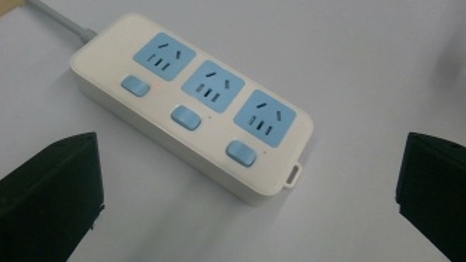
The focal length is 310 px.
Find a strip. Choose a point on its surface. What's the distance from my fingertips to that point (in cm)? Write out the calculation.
Where the fingertips would meet: pixel (249, 140), depth ~ 11.2 cm
Strip: pixel (194, 104), depth ~ 20.5 cm
Forward = object depth - fingertip depth = 20.5 - 11.2 = 9.3 cm
Right of the fingertips ~ -2.7 cm
Down from the fingertips ~ -1.8 cm
Distance = sqrt(forward**2 + right**2 + down**2) = sqrt(9.3**2 + (-2.7)**2 + (-1.8)**2) = 9.8 cm
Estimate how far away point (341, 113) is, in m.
0.257
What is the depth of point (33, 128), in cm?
21.1
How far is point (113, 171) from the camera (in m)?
0.205
